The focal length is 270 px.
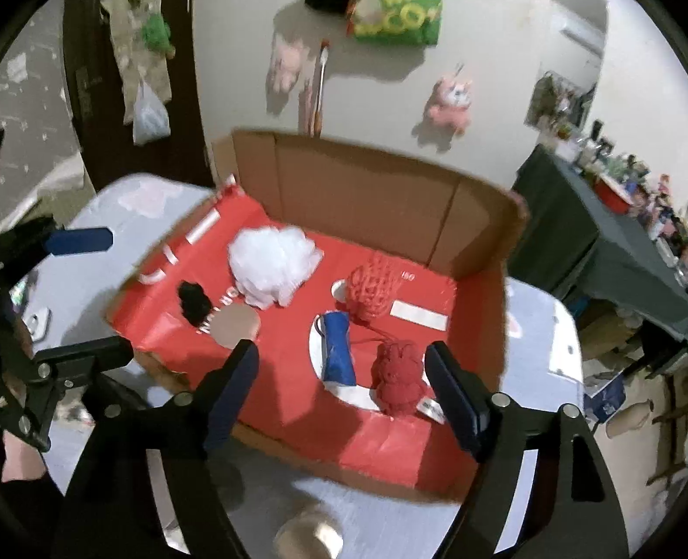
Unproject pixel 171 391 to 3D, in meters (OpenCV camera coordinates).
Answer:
(-0.144, 0.095, 0.178)

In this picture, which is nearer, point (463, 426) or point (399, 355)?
point (463, 426)

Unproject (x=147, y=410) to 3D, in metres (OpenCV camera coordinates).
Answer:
(-0.066, 0.045, 0.064)

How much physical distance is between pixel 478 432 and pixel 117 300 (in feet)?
1.012

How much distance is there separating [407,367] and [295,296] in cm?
14.4

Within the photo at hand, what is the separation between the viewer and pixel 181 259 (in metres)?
0.283

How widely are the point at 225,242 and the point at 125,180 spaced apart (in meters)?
0.426

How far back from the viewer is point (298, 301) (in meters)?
0.292

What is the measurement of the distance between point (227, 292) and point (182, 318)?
0.063 m

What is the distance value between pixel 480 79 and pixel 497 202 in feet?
3.248

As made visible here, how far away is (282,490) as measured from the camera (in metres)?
0.171

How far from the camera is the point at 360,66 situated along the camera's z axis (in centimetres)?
90.0

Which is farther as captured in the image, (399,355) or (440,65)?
(440,65)

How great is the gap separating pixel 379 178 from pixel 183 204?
34.6 centimetres

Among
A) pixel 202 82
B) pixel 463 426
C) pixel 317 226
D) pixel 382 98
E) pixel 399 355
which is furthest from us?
pixel 202 82

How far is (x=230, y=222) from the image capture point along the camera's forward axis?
13.06 inches

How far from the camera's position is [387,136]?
1123mm

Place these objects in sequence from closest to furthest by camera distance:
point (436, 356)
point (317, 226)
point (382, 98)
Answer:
point (436, 356)
point (317, 226)
point (382, 98)

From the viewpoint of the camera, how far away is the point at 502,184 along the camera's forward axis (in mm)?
1077

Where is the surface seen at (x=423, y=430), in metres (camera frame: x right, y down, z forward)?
(0.073, 0.138, 0.211)

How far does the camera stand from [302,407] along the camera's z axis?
8.65 inches

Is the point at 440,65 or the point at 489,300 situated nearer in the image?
the point at 489,300

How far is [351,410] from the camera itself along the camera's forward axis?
0.222 meters
